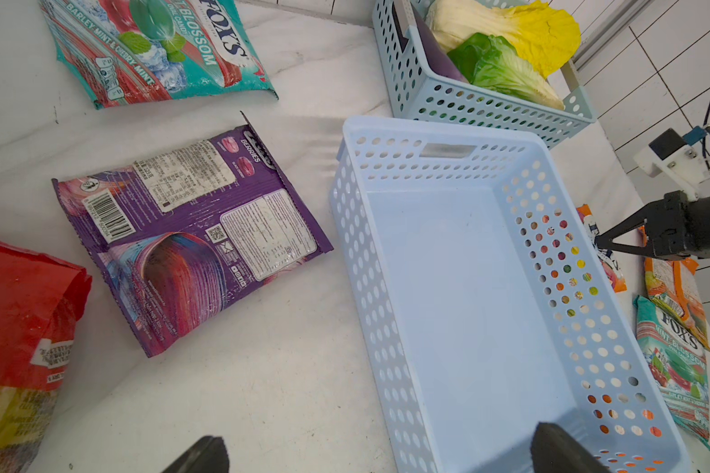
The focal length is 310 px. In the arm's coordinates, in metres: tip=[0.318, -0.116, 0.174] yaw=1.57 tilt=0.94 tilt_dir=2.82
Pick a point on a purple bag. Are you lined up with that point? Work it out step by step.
Purple bag: pixel (194, 223)
Spot straight below the gripper: (279, 426)
Error right in the image ≈ -0.080 m
Error up in the image ≈ 0.129 m
Image right, in the arm's axes = (cos(yaw), sin(yaw)) = (cos(1.57), sin(1.57)) = (0.001, 1.000)
Image up, in the arm's axes = (-sin(yaw), cos(yaw)) = (-1.000, 0.001)
Move = error right × image right + error up × image up = -0.080 × (0.001, 1.000) + 0.129 × (-1.000, 0.001) = (-0.129, -0.080) m
Goal = tip + move = (0.318, -0.116) + (-0.129, -0.080) = (0.189, -0.196) m
Distance to move = √((-0.129)² + (-0.080)²) = 0.152 m
Lined up (within 0.02 m)? 0.152 ≥ 0.02, so no
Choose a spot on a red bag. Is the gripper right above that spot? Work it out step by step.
Red bag: pixel (0, 336)
Spot straight below the gripper: (279, 426)
Error right in the image ≈ -0.145 m
Error up in the image ≈ 0.040 m
Image right, in the arm's axes = (cos(yaw), sin(yaw)) = (cos(1.57), sin(1.57)) = (0.001, 1.000)
Image up, in the arm's axes = (-sin(yaw), cos(yaw)) = (-1.000, 0.001)
Move = error right × image right + error up × image up = -0.145 × (0.001, 1.000) + 0.040 × (-1.000, 0.001) = (-0.040, -0.145) m
Goal = tip + move = (0.318, -0.116) + (-0.040, -0.145) = (0.278, -0.261) m
Distance to move = √((-0.040)² + (-0.145)²) = 0.150 m
Lined up (within 0.02 m)? 0.150 ≥ 0.02, so no
